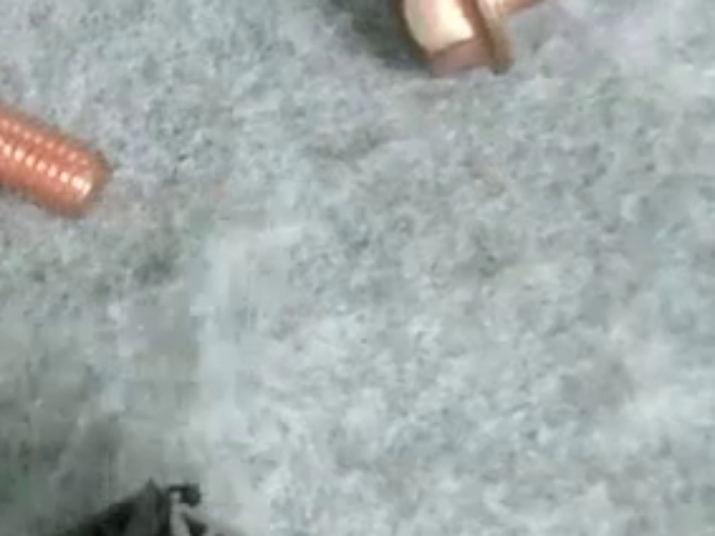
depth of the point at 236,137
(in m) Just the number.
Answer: 0.153
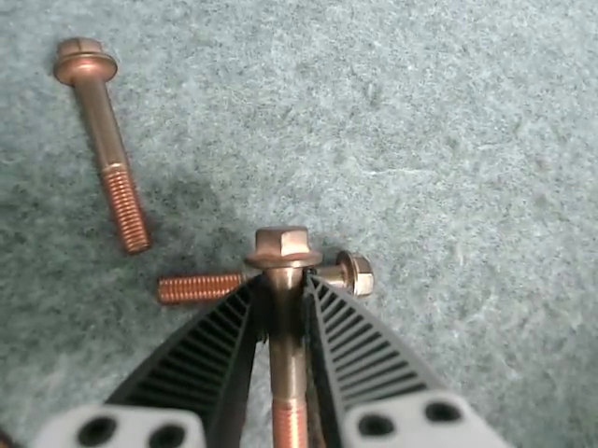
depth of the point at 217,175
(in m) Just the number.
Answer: 0.160
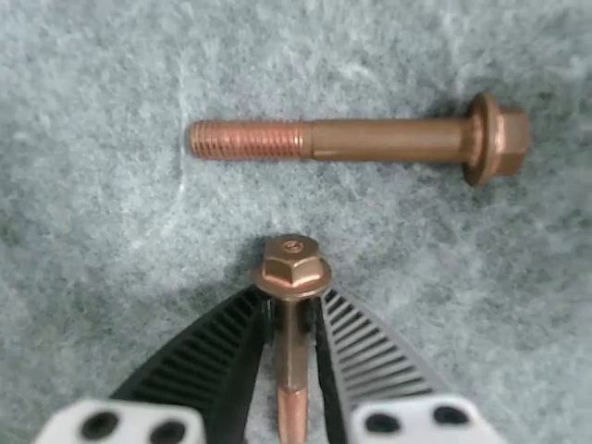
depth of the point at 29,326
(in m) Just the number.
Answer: 0.121
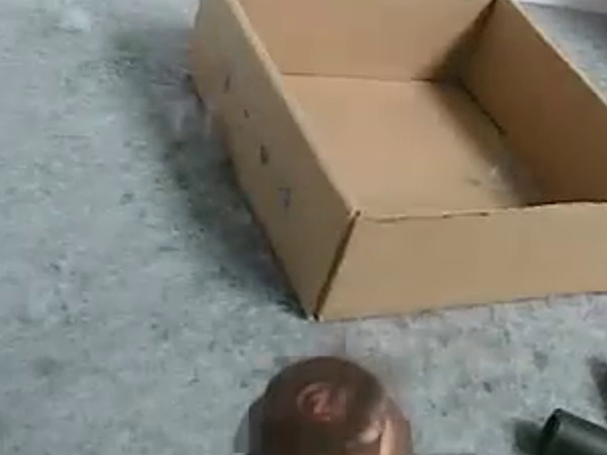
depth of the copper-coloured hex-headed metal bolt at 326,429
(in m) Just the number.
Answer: 0.101
